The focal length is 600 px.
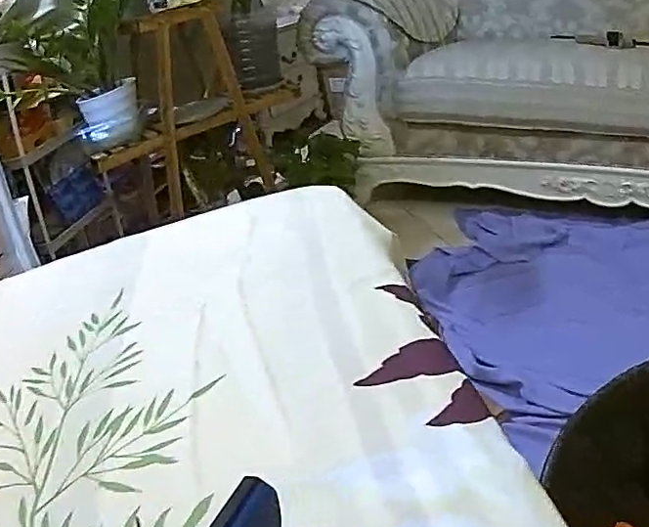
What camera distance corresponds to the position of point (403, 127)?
1750mm

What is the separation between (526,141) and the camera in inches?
62.58

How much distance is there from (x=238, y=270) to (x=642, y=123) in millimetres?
1365

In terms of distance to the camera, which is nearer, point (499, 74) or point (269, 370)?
point (269, 370)

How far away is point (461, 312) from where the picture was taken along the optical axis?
1337 millimetres

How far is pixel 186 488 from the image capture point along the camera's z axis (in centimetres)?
23.5

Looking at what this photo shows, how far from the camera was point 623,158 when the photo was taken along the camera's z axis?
1.477m

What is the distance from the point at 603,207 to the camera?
162.4 centimetres

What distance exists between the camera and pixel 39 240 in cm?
142.1

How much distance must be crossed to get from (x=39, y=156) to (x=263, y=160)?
1.967 ft

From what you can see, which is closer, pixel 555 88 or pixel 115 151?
pixel 115 151

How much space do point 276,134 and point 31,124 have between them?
1.388m

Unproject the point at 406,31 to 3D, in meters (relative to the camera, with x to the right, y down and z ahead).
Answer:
(0.215, -0.706, 1.726)

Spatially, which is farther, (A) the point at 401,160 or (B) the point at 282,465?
(A) the point at 401,160

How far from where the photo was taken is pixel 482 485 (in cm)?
20.3

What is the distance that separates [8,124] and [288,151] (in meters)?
0.800

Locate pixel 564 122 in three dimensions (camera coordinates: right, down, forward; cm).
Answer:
(62.2, -39.0, 148.5)
